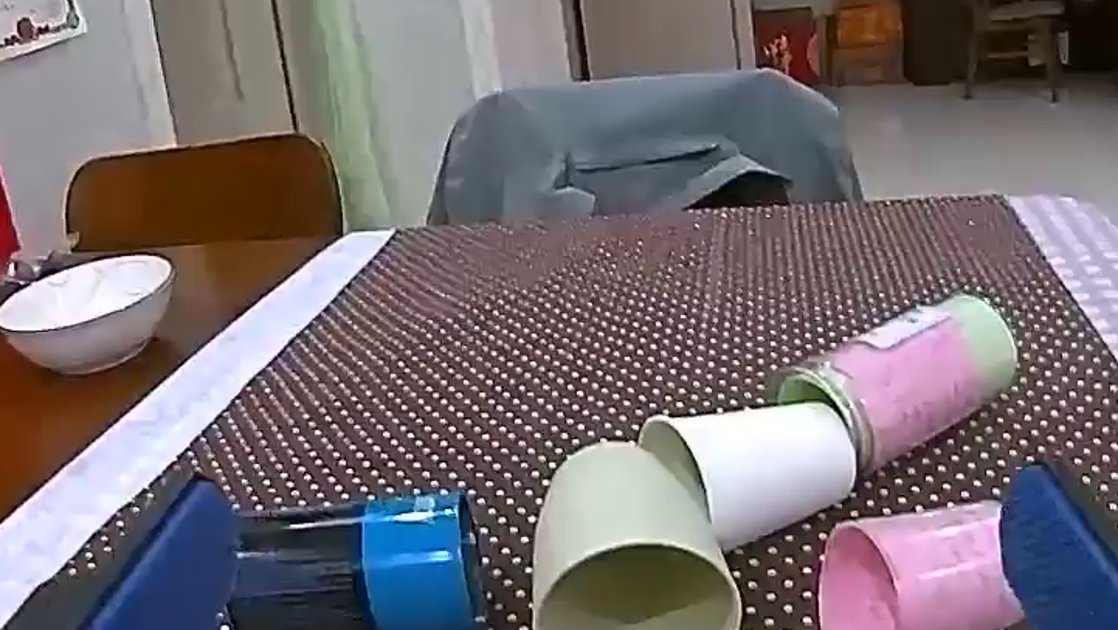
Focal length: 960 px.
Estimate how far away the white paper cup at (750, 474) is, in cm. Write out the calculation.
Actual size ≈ 6.0 cm
Edges: (744, 409), (756, 539)
Size in the image = sqrt((756 - 744)^2 + (539 - 409)^2) = 131 px
Depth = focal length * actual size / size in the image = 960 * 6.0 / 131 = 44.0 cm
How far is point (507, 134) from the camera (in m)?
1.183
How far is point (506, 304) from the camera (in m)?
0.751
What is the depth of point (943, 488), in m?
0.454
